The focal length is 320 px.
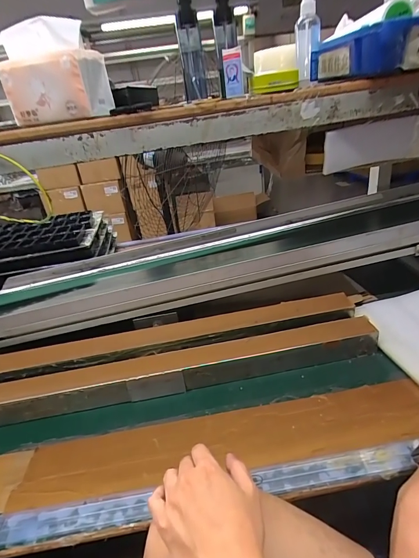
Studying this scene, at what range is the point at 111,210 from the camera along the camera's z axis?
2.482 metres

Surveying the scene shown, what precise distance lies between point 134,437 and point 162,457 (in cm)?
6.1

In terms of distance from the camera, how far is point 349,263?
65.1 cm

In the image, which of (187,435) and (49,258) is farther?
(49,258)

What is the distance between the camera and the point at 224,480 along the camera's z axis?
0.310 m

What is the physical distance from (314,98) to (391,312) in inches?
16.52

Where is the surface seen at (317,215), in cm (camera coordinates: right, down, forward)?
(26.9, -15.9, 80.8)

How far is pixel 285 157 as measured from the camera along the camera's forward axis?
22.02 inches

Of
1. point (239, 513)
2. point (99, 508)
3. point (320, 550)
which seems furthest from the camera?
point (99, 508)

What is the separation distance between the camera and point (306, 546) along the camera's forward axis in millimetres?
326

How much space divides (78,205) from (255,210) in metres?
1.452

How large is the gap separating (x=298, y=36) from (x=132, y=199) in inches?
34.71

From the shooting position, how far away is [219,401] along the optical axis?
0.533 metres

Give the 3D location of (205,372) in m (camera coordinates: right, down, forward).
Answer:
(-0.006, 0.160, 0.553)

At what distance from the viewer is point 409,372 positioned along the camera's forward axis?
1.753ft

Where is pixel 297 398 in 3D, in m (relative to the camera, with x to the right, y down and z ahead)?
(0.141, 0.191, 0.518)

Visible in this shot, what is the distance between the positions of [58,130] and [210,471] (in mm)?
528

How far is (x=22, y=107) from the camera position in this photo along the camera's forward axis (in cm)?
50.3

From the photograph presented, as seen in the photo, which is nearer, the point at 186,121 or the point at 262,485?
the point at 262,485

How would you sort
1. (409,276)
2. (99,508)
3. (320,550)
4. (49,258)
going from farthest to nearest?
(49,258)
(409,276)
(99,508)
(320,550)

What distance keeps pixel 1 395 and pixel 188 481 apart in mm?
388

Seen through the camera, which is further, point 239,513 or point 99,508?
point 99,508

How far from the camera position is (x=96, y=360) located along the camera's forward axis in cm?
60.8
